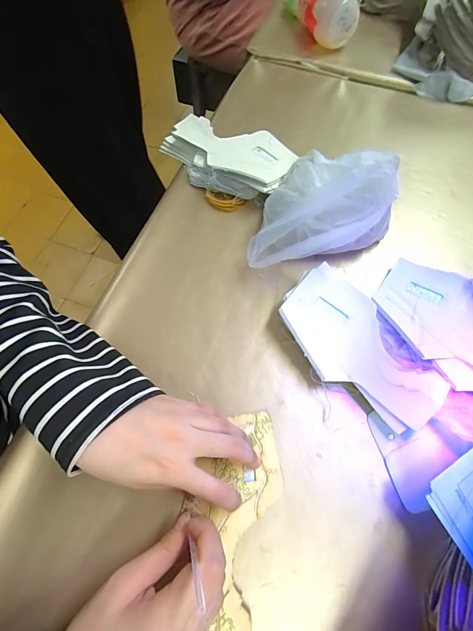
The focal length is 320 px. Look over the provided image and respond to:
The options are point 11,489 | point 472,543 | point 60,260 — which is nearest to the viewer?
point 472,543

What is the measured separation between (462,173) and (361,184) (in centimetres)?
24.2

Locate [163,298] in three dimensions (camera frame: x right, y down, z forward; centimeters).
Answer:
(-8.2, -1.9, 35.7)

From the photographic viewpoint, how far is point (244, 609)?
0.812ft

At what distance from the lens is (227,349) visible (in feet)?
1.097

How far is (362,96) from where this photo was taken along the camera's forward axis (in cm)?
45.4

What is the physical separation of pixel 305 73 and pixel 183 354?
0.461 metres

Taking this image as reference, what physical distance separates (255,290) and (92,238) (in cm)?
107.3

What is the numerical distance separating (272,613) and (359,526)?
0.314 ft

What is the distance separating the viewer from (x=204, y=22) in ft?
2.303

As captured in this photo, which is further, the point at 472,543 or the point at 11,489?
the point at 11,489

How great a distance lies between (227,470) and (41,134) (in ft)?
2.016

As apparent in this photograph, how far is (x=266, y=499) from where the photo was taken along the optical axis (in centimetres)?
27.6

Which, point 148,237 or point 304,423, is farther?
point 148,237

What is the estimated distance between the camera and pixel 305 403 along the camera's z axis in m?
0.309

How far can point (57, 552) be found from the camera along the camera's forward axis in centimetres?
27.0

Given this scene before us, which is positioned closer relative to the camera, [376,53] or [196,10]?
[376,53]

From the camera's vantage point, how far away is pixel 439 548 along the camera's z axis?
0.262 m

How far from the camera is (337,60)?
0.474 m

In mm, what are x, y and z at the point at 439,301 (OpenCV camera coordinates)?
(206, -14, 323)

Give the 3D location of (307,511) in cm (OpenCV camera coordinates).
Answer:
(6.1, 17.0, 27.6)

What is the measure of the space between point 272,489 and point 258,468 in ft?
0.068

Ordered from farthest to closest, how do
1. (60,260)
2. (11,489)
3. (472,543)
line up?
1. (60,260)
2. (11,489)
3. (472,543)
